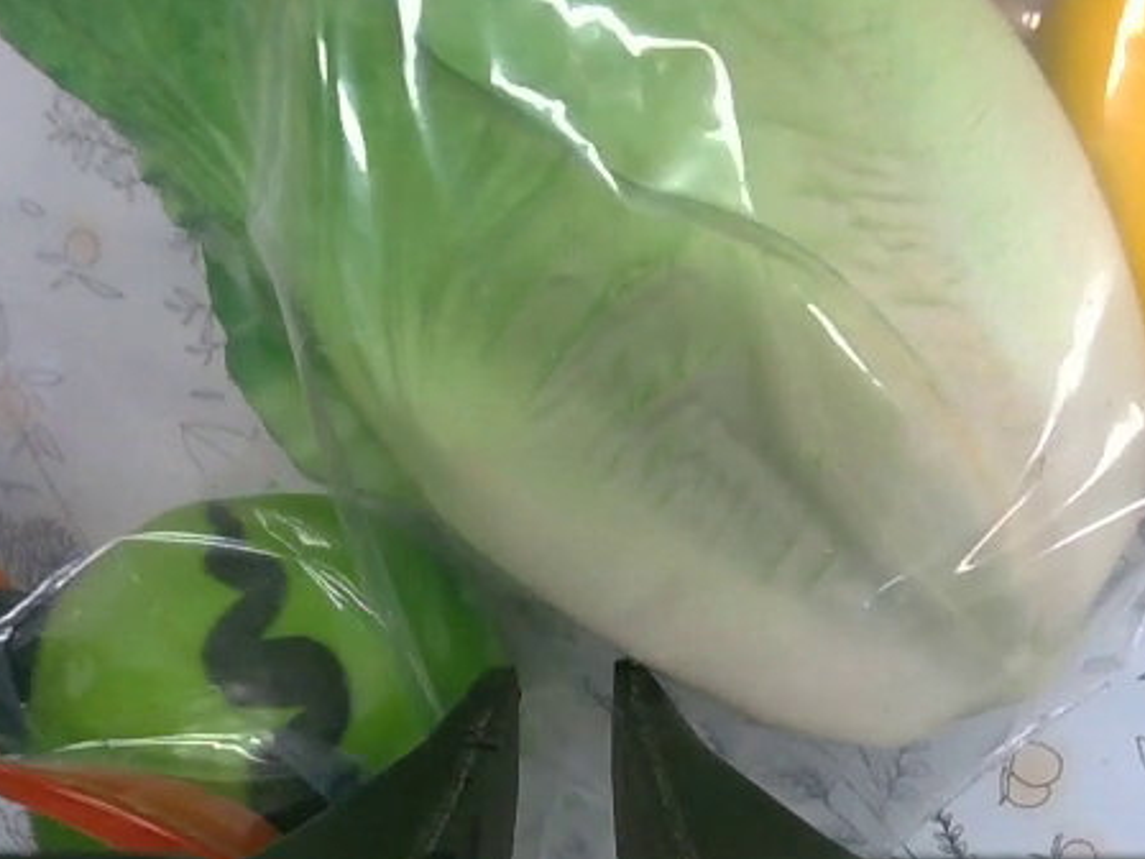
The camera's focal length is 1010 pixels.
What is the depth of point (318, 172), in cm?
11.1
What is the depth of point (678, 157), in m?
0.10
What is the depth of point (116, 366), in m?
0.22
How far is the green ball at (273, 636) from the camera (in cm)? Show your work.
Actual span ≈ 4.5 cm
Opposite edges: (238, 797), (304, 498)
Apparent span = √((304 - 238)² + (797 - 498)²) = 306 px
Distance from the camera = focal length · actual span / apparent span = 1010 · 4.5 / 306 = 14.9 cm
